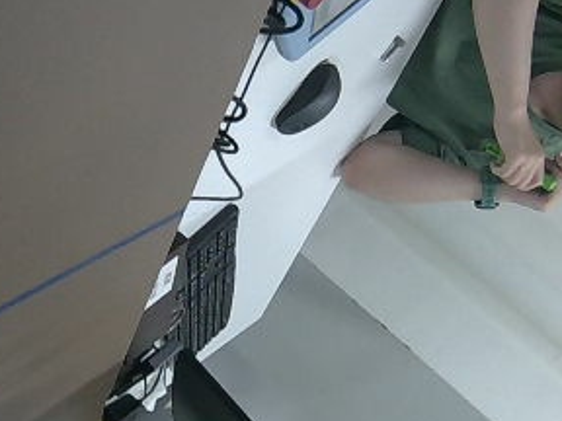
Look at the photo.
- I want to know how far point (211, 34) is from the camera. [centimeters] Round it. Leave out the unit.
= 67
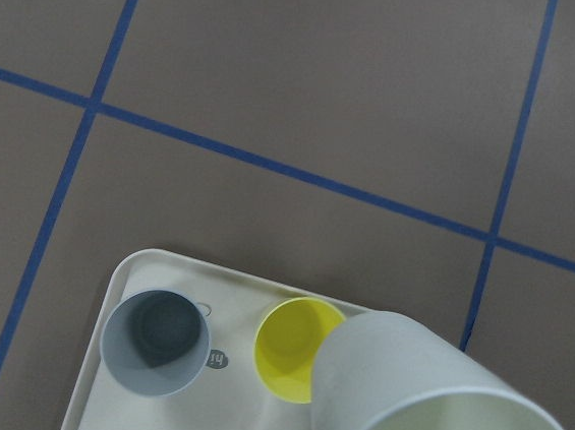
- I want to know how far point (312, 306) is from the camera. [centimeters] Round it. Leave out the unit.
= 43
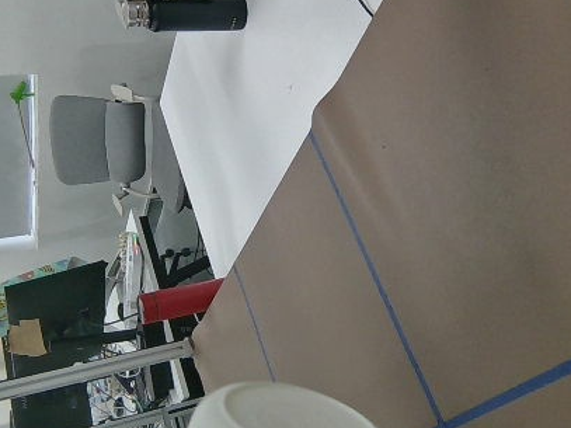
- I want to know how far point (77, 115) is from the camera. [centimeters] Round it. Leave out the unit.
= 292
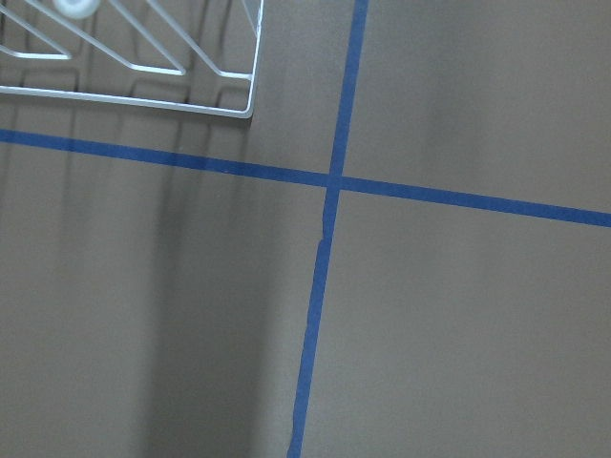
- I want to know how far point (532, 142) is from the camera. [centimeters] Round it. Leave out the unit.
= 32
